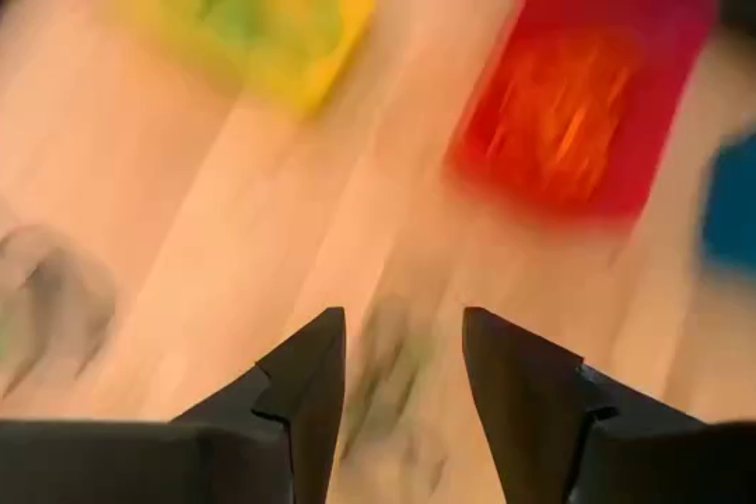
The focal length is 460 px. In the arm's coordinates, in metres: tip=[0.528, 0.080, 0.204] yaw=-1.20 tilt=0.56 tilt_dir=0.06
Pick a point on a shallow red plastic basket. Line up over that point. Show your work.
Shallow red plastic basket: at (667, 25)
Spot straight below the gripper: (324, 338)
Error right in the picture ≈ 0.232 m
Error up in the picture ≈ 0.217 m
Picture right, in the arm's axes = (cos(yaw), sin(yaw)) = (cos(-1.20), sin(-1.20)) = (0.362, -0.932)
Picture up, in the arm's axes = (-sin(yaw), cos(yaw)) = (0.932, 0.362)
Move = error right * picture right + error up * picture up = 0.232 * (0.362, -0.932) + 0.217 * (0.932, 0.362) = (0.286, -0.138) m
Goal = tip + move = (0.528, 0.080) + (0.286, -0.138) = (0.814, -0.058) m
Length of the move = sqrt(0.286^2 + (-0.138)^2) = 0.318 m
Already lined up (within 0.02 m)? 0.318 >= 0.02, so no
